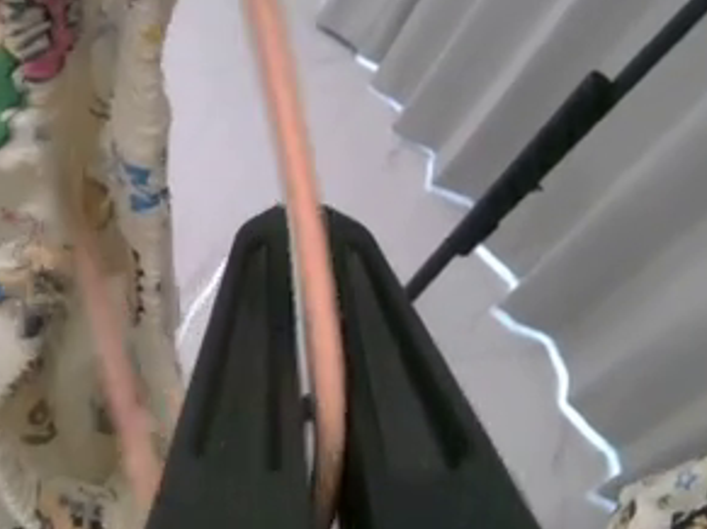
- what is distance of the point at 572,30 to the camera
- Its depth is about 1.594 metres.
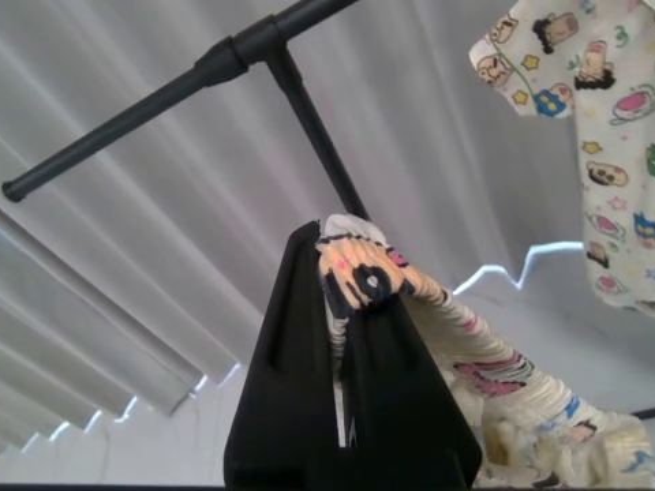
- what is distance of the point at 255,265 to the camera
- Its depth is about 1.336 metres.
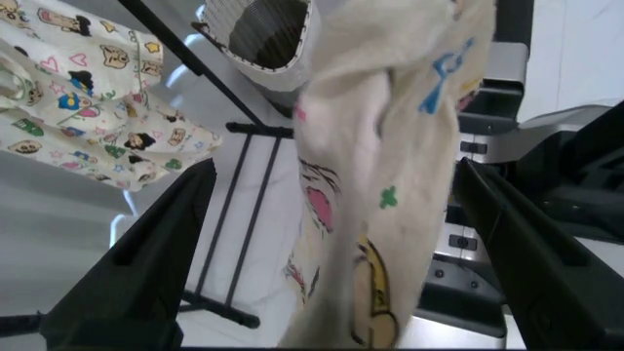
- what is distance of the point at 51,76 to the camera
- Its depth is about 0.538 metres.
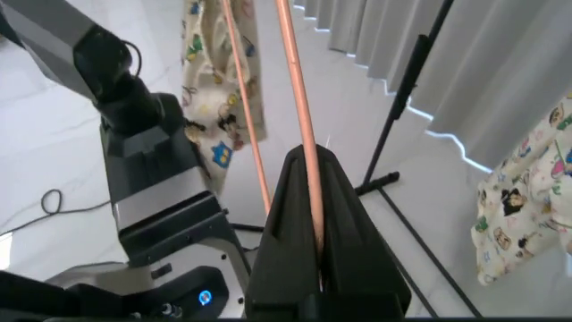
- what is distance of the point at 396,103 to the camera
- Its depth is about 0.913 metres.
